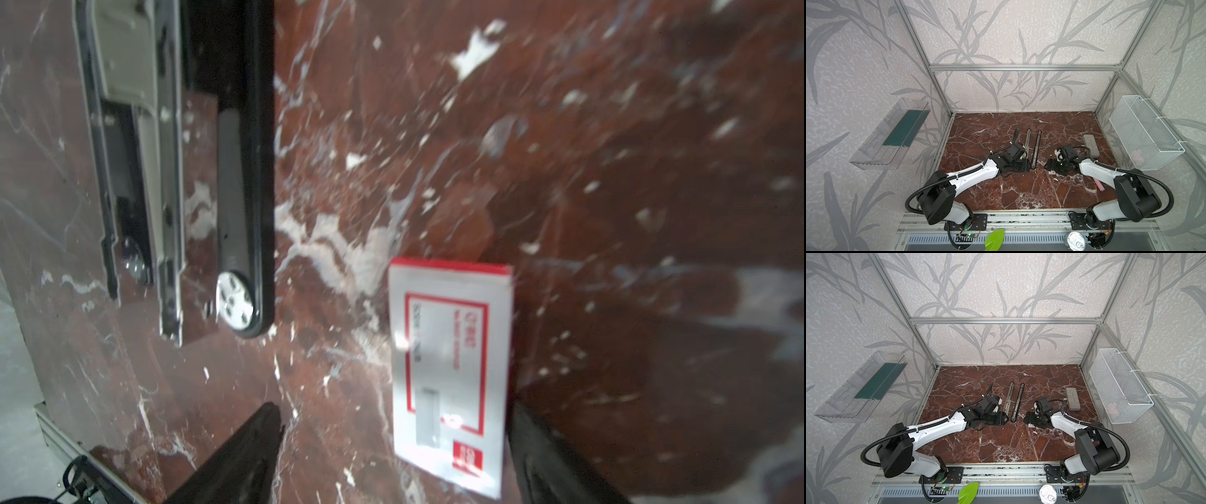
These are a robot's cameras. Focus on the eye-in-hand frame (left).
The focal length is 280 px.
From the wrist cam's point of view, where is the staples at (x=452, y=370) relative to the gripper's aim, horizontally and vertically?
A. right 2.1 cm and up 1.4 cm B. left 2.1 cm and up 1.4 cm
A.
